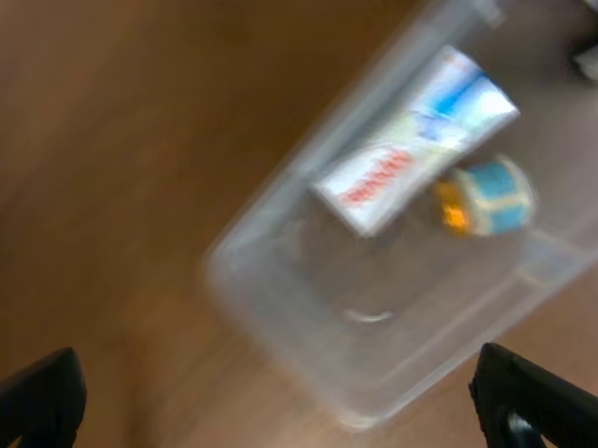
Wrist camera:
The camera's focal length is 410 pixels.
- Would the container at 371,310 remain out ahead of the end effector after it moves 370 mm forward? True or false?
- False
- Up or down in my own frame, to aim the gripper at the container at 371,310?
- It's down in the gripper's frame.
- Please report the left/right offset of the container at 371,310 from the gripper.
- From here, 2.8 in right.
